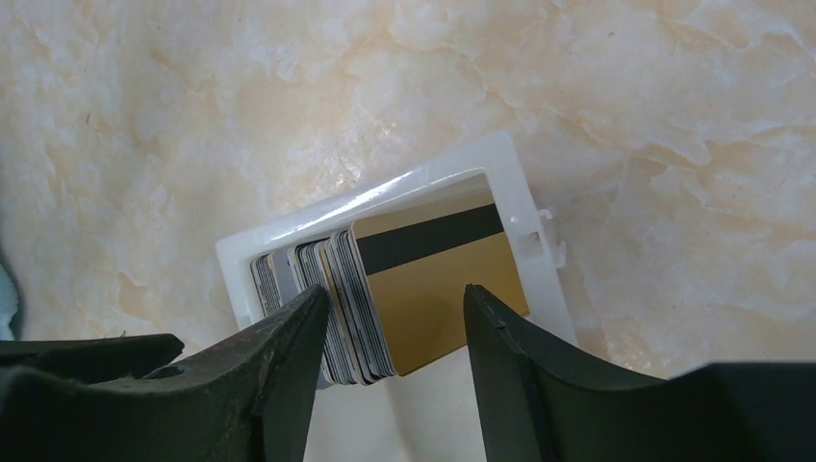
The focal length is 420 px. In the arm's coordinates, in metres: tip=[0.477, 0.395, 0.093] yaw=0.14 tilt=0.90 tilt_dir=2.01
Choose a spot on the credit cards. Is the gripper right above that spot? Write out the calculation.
Credit cards: at (424, 294)
Going straight down, the gripper lands at: (397, 290)
Gap right in the image ≈ 0.010 m
Gap up in the image ≈ 0.000 m
Image right, in the arm's axes = (cos(yaw), sin(yaw)) = (cos(0.14), sin(0.14)) = (0.990, 0.140)
Image up, in the arm's axes = (-sin(yaw), cos(yaw)) = (-0.140, 0.990)
Move = gap right × image right + gap up × image up = 0.010 × (0.990, 0.140) + 0.000 × (-0.140, 0.990) = (0.010, 0.001) m
Target = tip + move = (0.477, 0.395) + (0.010, 0.001) = (0.487, 0.396) m
Length of the move = √(0.010² + 0.001²) = 0.010 m
Lined up (within 0.02 m)? 0.010 < 0.02, so yes
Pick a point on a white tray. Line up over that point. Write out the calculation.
White tray: at (273, 236)
Going straight down, the gripper lands at: (397, 290)
Gap right in the image ≈ -0.047 m
Gap up in the image ≈ 0.019 m
Image right, in the arm's axes = (cos(yaw), sin(yaw)) = (cos(0.14), sin(0.14)) = (0.990, 0.140)
Image up, in the arm's axes = (-sin(yaw), cos(yaw)) = (-0.140, 0.990)
Move = gap right × image right + gap up × image up = -0.047 × (0.990, 0.140) + 0.019 × (-0.140, 0.990) = (-0.049, 0.012) m
Target = tip + move = (0.477, 0.395) + (-0.049, 0.012) = (0.428, 0.407) m
Length of the move = √((-0.049)² + 0.012²) = 0.050 m
Lined up to begin with (within 0.02 m)? 0.050 ≥ 0.02, so no
